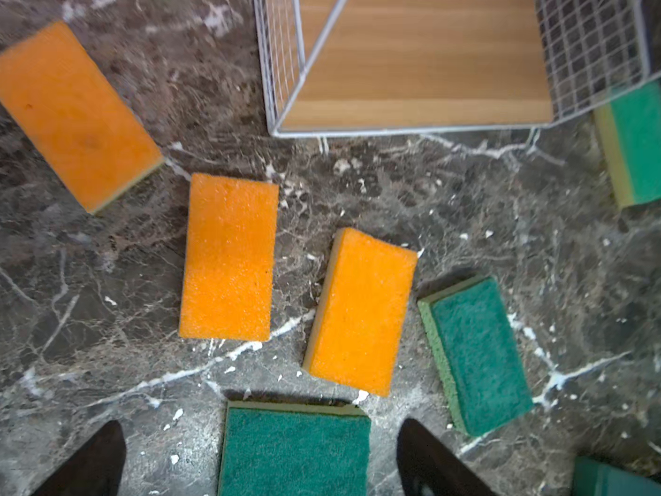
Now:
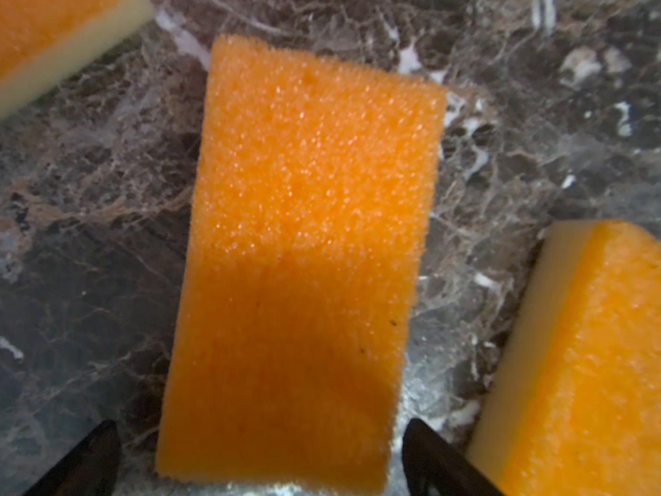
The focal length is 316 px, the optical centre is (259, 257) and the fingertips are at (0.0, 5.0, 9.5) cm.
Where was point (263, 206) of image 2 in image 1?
[214, 233]
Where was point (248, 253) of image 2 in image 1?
[209, 251]
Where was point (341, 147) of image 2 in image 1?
[240, 209]
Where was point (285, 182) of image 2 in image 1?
[221, 223]
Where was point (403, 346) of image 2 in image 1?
[271, 281]
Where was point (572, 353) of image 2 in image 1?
[337, 279]
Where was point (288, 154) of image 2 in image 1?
[221, 213]
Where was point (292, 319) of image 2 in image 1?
[228, 275]
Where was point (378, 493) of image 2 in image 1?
[266, 339]
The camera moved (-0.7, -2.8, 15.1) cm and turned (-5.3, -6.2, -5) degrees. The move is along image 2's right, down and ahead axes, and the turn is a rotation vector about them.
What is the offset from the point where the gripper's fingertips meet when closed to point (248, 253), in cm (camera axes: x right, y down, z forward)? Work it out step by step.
Match in image 1: (209, 251)
Lens distortion: small
Corrected for the turn = (209, 251) rotated by (5.3, 6.2, 5) degrees = (245, 219)
Disparity in y = 219 - 253 = -34 px
Pixels from centre = 219 - 257 = -38 px
Depth = (focal length * move down - pixels from centre * move ahead) / disparity = (316 * (-2.8) - (-38) * 15.1) / (-34) = (-884.8 - (-573.8)) / (-34) = -311 / (-34) = 9.1 cm
Right of the camera = (x - centre x) * depth / focal length = (248 - 259) * 9.1 / 316 = -0.3 cm
Down from the camera = (y - centre y) * depth / focal length = (253 - 257) * 9.1 / 316 = -0.1 cm
From the fingertips = (right, down, depth) - fingertips = (-0.3, -0.1, 9.1) - (0.0, 5.0, 9.5) = (-0.3, -5.1, -0.4) cm
Is that point where the fingertips would close? no
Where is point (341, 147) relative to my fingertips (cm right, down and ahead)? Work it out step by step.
Match in image 1: (240, 209)
Lens distortion: small
Corrected for the turn = (240, 209) rotated by (5.3, 6.2, 5) degrees = (280, 179)
Disparity in x = 280 - 341 = -61 px
Pixels from centre = 280 - 259 = 21 px
Depth = (focal length * move right - pixels from centre * move ahead) / disparity = (316 * (-0.7) - 21 * 15.1) / (-61) = (-221.2 - 317.1) / (-61) = -538.3 / (-61) = 8.8 cm
Right of the camera ~ 2.3 cm
Down from the camera ~ -2.9 cm
From the fingertips = (right, down, depth) - fingertips = (2.3, -2.9, 8.8) - (0.0, 5.0, 9.5) = (2.3, -7.9, -0.7) cm
Is that point where the fingertips would close? no
